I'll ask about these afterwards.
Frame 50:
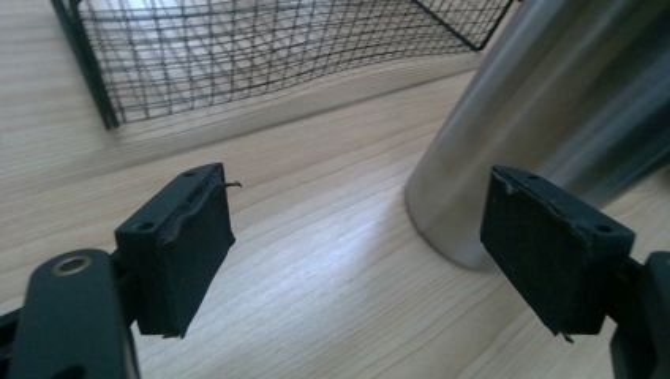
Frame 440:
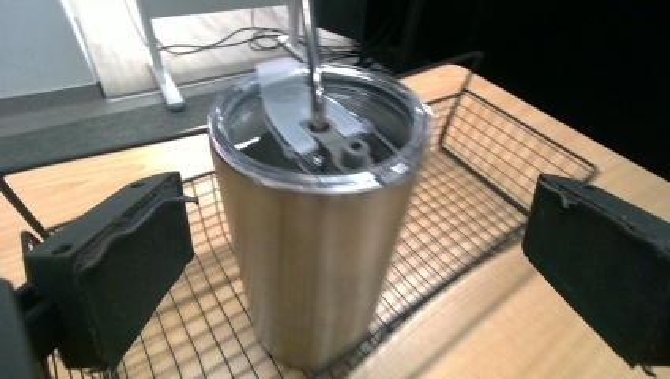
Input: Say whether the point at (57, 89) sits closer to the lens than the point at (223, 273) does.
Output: No
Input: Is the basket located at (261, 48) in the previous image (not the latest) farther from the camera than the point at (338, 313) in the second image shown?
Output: Yes
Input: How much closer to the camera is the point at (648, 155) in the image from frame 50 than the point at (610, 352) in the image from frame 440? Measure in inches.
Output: 4.9 inches
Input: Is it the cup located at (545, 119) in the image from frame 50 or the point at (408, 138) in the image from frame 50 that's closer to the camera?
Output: The cup located at (545, 119) in the image from frame 50
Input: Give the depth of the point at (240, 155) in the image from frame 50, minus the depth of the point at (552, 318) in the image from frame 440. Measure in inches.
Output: -1.8 inches
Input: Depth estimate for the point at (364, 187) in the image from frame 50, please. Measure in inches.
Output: 8.9 inches
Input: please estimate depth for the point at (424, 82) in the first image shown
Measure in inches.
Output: 12.5 inches
